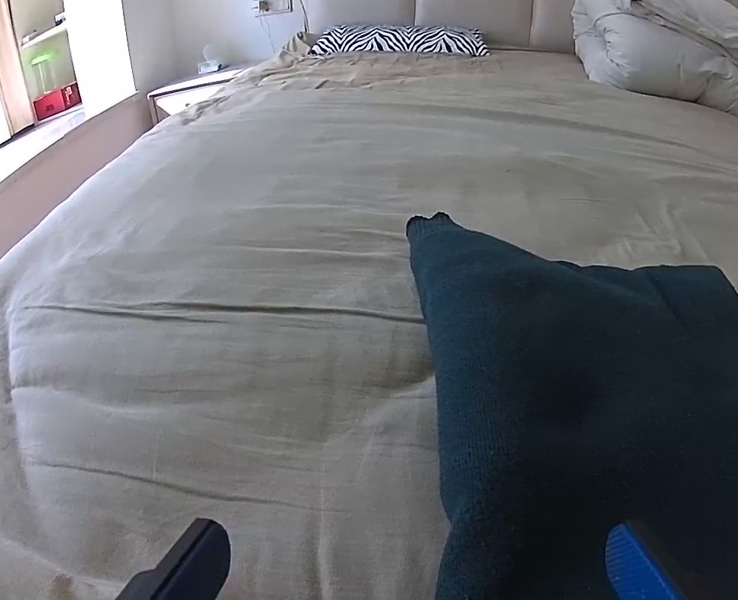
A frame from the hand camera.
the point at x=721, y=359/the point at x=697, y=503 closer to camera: the point at x=697, y=503
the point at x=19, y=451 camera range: 23.0 centimetres
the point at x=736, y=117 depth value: 106.0 centimetres
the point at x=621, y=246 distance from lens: 38.7 centimetres
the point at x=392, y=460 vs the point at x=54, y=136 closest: the point at x=392, y=460
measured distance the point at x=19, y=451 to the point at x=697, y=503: 38.9 centimetres
